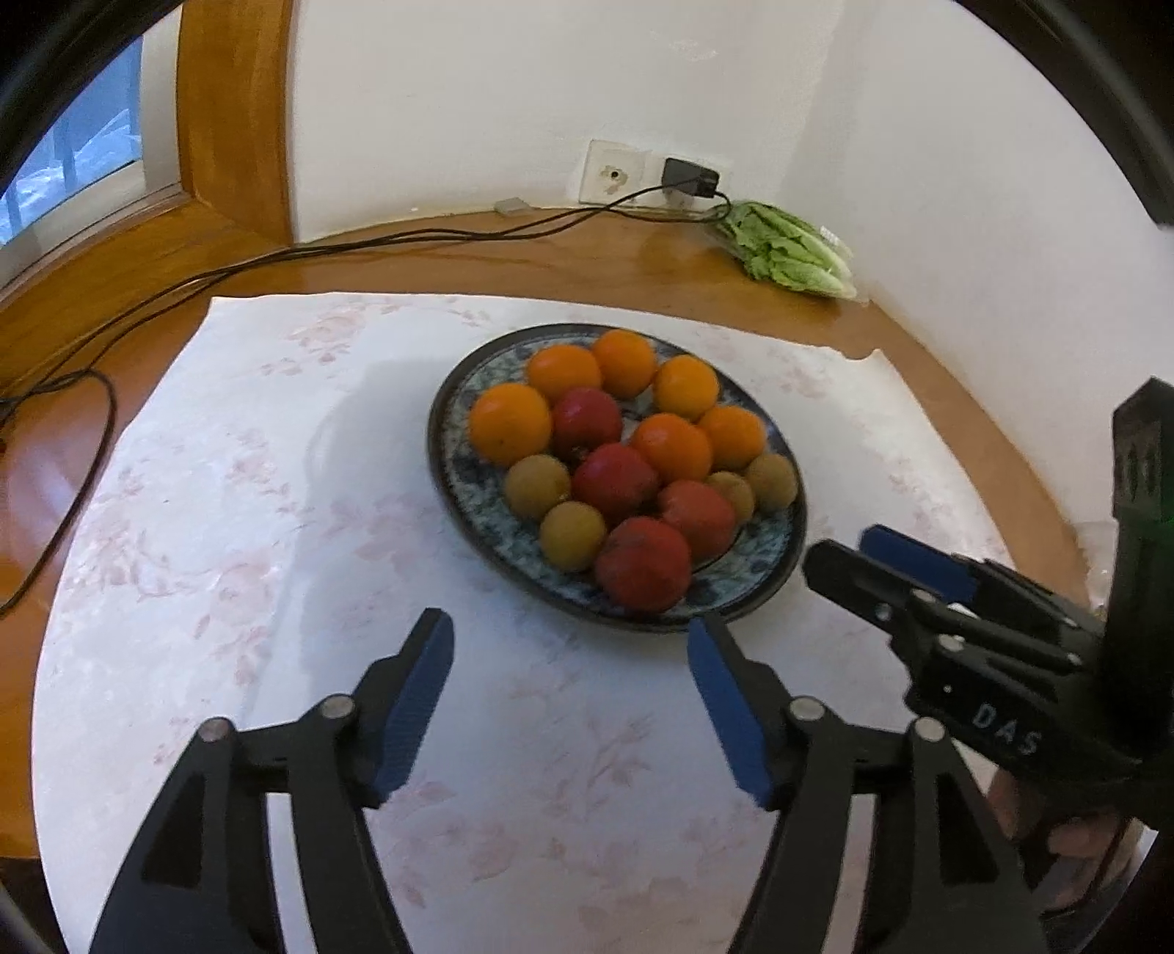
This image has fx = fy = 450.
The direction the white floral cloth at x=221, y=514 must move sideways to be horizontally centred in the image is right.
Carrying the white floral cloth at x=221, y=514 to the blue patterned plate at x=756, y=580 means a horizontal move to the right in the frame.
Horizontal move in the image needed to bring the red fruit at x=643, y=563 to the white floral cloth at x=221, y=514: left.
